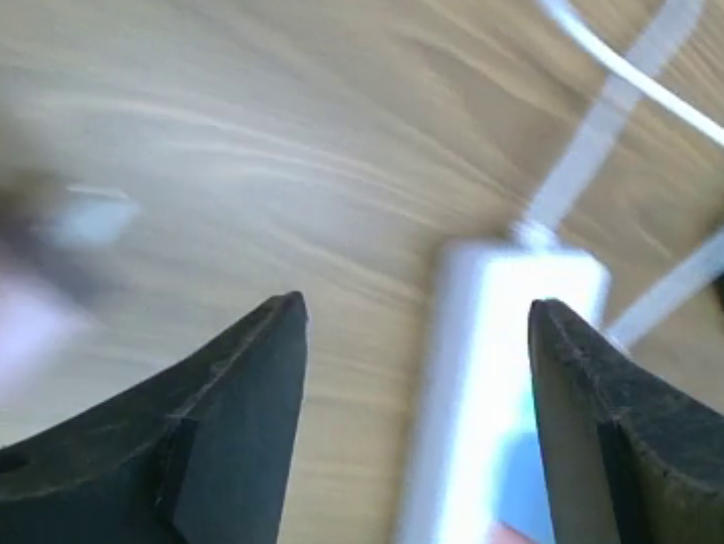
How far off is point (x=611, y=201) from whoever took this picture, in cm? Approx. 41.8 cm
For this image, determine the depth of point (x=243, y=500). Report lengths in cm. Approx. 11.0 cm
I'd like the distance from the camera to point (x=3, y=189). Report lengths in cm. Approx. 23.4 cm
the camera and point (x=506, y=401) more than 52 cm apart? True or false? False
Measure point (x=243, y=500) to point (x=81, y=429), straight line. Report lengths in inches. Approx. 1.1 in
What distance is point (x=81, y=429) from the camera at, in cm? Approx. 9.0 cm
